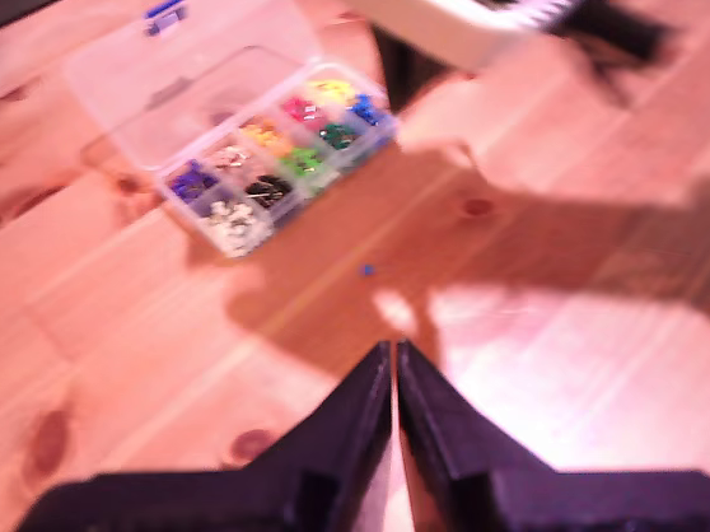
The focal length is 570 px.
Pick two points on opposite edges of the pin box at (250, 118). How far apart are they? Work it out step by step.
Physical size ≈ 13.1 cm
Edge pixels: (157, 8), (316, 195)
Size in pixels = sqrt((316 - 157)^2 + (195 - 8)^2) = 245 px
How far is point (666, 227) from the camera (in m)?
0.291
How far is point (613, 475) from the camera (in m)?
0.057
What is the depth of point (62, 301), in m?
0.276
